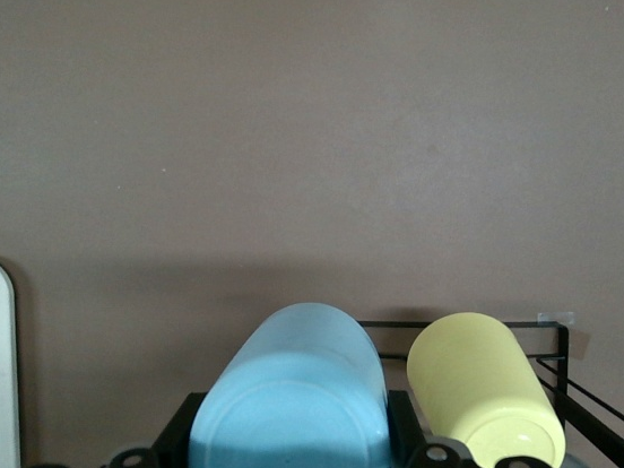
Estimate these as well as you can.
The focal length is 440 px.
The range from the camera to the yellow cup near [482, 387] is two hundred thirteen millimetres.
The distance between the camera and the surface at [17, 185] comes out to three hundred seventy millimetres.
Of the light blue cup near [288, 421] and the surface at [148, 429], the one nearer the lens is the light blue cup near [288, 421].
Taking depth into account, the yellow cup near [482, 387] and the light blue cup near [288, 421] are one hundred twenty-nine millimetres apart.
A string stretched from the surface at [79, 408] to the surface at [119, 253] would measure one hundred thirty-nine millimetres.
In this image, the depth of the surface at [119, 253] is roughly three hundred seventy millimetres.
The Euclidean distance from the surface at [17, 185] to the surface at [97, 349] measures one hundred fifty-two millimetres.
